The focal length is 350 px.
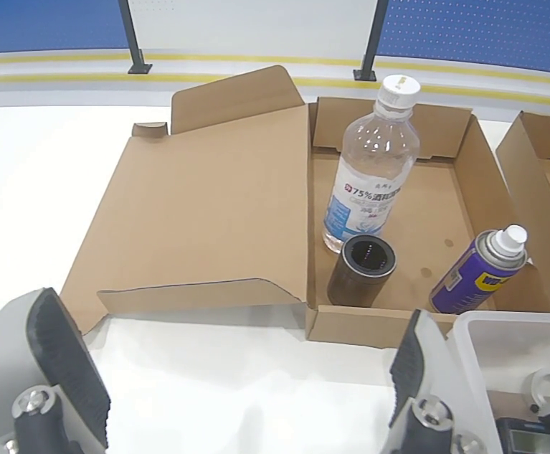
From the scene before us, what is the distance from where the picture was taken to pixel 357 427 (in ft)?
0.948

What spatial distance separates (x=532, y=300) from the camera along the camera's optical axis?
0.334 m

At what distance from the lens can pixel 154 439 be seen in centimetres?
26.6

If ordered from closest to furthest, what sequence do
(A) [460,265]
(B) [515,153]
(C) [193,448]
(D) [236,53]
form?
1. (C) [193,448]
2. (A) [460,265]
3. (B) [515,153]
4. (D) [236,53]

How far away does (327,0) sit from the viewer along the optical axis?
2178mm

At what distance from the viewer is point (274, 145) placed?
1.489 feet

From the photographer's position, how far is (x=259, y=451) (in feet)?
0.878

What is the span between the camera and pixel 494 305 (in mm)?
382

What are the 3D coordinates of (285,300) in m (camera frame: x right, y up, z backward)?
(0.009, -0.062, -0.288)

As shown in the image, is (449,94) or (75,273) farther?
(449,94)

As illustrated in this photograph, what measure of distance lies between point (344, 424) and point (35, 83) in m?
2.900

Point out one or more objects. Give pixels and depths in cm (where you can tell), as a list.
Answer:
- blue spray can (476, 271): 31.5 cm
- black cylinder (359, 271): 31.3 cm
- clear bottle (373, 171)

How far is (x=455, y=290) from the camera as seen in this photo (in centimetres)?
34.1

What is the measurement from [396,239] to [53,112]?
588 millimetres

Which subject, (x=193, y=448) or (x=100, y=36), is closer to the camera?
(x=193, y=448)

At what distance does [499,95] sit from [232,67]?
1.642 m

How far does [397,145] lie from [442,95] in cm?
228.0

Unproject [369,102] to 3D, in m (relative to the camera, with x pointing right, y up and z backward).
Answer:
(0.122, 0.160, -0.496)
